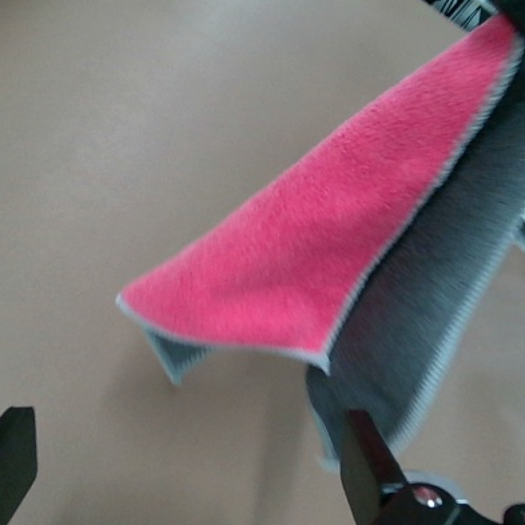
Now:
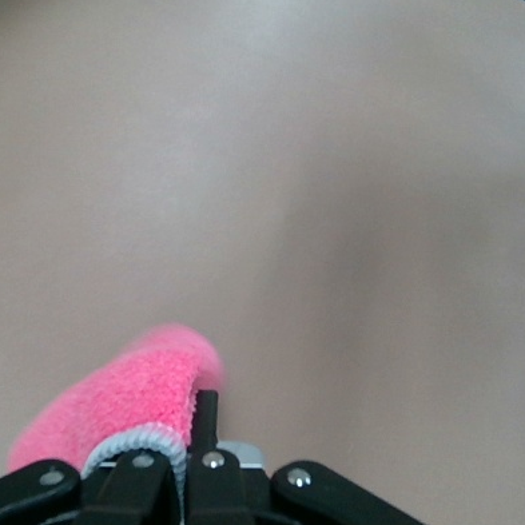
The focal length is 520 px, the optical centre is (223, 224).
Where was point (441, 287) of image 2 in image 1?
hidden
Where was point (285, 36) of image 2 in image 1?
[270, 47]
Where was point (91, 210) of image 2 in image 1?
[101, 207]
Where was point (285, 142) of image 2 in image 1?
[270, 154]
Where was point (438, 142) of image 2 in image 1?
hidden
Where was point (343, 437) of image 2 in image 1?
[318, 428]
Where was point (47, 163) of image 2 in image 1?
[58, 156]
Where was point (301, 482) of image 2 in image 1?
on the gripper
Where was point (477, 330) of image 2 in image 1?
hidden
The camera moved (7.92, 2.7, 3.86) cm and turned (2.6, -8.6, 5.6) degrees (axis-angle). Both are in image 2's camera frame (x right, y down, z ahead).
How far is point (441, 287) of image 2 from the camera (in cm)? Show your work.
Same point in image 1: hidden, so can't triangulate
Estimated depth ~ 53.5 cm
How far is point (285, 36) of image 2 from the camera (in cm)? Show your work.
Same point in image 1: (270, 47)
Lens distortion: small
Without the rotation = (270, 47) rotated by (-2.6, 8.6, -5.6) degrees = (332, 62)
Disparity in x = 332 - 285 = 47 px
Pixels from centre = 332 - 223 = 109 px
Depth = (focal length * move right - pixels from centre * move ahead) / disparity = (520 * 7.92 - 109 * 3.86) / 47 = (4118.4 - 420.74) / 47 = 3697.66 / 47 = 78.7 cm
